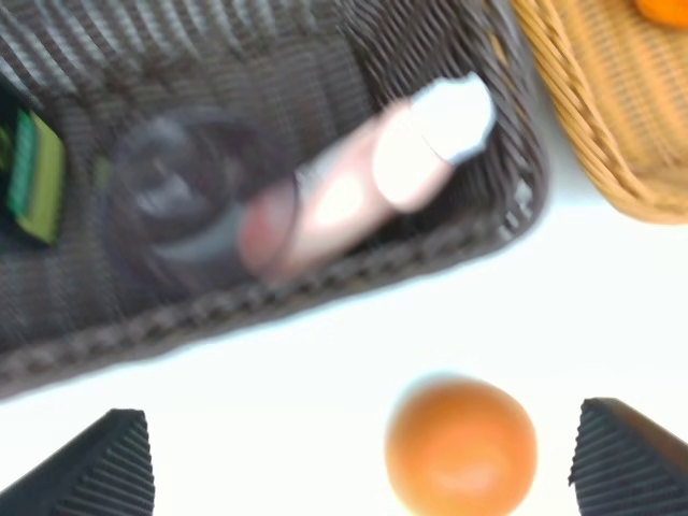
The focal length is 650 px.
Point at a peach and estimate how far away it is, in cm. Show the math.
Position in the image: (461, 443)
Edges: (385, 447), (535, 447)
Apparent size = 535 − 385 = 150 px
Actual size ≈ 6.1 cm
Distance from the camera = focal length × actual size ÷ apparent size = 650 × 6.1 ÷ 150 = 26.4 cm
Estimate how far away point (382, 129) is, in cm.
23.2
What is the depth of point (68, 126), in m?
0.325
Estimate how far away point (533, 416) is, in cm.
29.7
